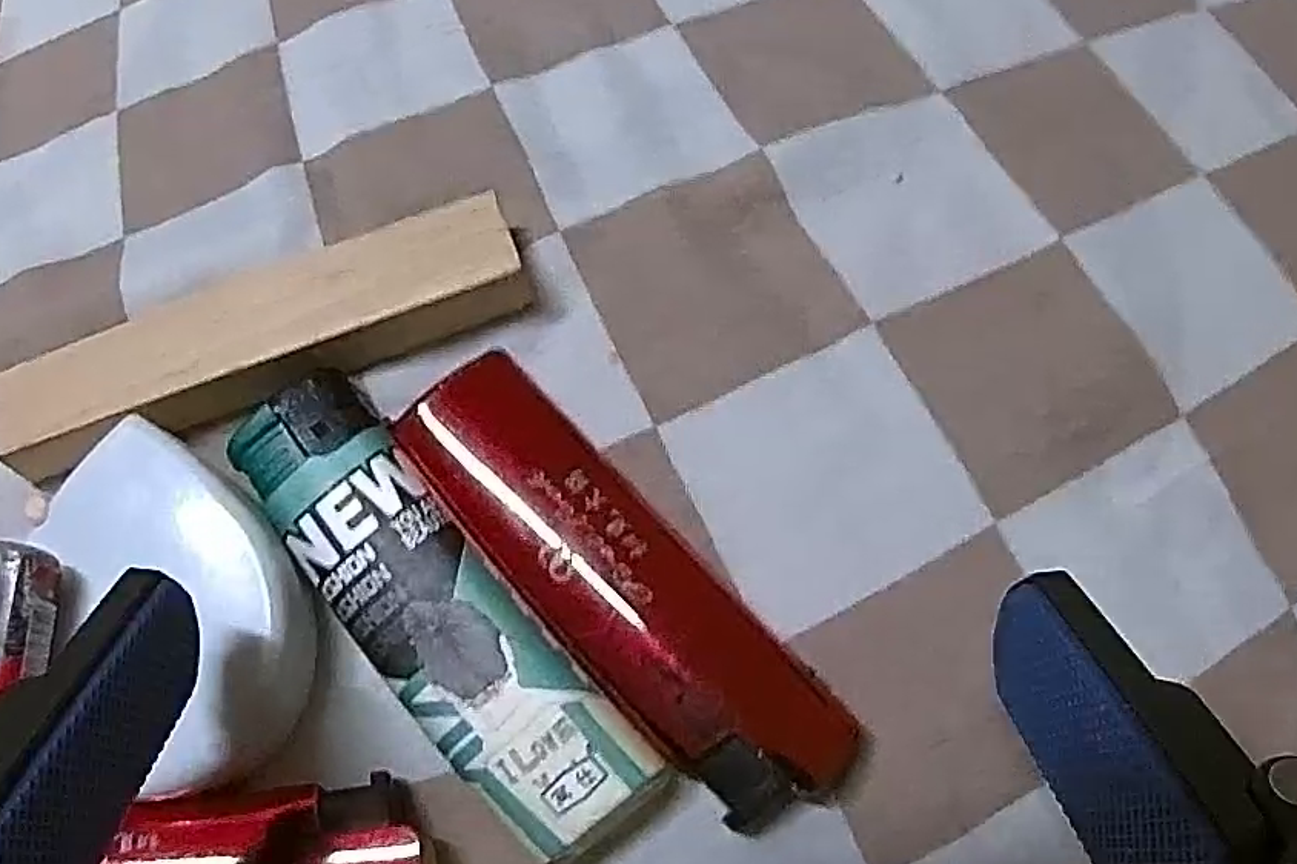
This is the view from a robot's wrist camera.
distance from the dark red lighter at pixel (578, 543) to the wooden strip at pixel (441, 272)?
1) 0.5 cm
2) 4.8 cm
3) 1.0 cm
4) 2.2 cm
2
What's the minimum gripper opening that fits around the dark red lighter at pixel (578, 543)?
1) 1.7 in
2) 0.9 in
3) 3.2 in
2
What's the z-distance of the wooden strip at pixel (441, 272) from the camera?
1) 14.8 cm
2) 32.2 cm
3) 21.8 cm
1
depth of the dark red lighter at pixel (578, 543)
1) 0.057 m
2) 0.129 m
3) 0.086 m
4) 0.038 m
2
